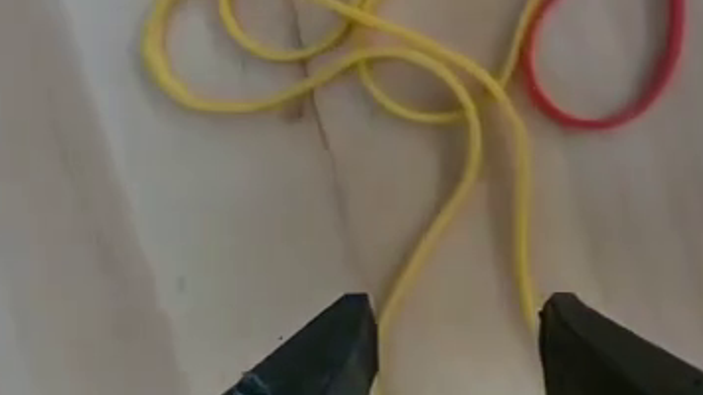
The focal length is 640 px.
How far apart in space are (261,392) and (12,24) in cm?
10.9

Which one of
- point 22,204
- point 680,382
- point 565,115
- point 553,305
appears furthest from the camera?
point 22,204

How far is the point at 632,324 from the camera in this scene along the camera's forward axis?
4.90 inches

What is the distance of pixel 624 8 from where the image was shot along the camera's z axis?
0.119 meters

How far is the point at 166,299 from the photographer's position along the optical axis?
14.1 cm

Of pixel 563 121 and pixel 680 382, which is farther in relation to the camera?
pixel 563 121

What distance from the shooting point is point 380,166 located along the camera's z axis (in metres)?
0.130

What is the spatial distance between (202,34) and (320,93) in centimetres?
2.7

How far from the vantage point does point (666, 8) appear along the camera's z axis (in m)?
0.118

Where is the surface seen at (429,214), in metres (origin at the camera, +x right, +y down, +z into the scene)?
(0.016, 0.003, 0.130)

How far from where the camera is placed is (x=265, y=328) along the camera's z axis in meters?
0.138

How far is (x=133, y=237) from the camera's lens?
0.141 meters

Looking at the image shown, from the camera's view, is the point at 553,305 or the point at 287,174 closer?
the point at 553,305

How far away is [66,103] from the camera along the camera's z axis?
14.1cm

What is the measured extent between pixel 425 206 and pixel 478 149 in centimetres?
1.6

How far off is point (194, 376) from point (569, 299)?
0.276ft

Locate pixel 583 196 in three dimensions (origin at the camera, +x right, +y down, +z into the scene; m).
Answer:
(0.046, 0.000, 0.124)

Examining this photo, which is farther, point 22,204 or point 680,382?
point 22,204

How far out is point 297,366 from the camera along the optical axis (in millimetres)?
78

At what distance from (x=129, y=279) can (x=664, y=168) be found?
0.113 meters

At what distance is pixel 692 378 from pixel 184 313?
10.2 centimetres

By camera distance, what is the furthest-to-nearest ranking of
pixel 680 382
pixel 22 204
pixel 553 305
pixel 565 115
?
pixel 22 204 > pixel 565 115 > pixel 553 305 > pixel 680 382

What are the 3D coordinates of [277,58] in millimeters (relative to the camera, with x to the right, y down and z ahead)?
(-14, -28, 131)
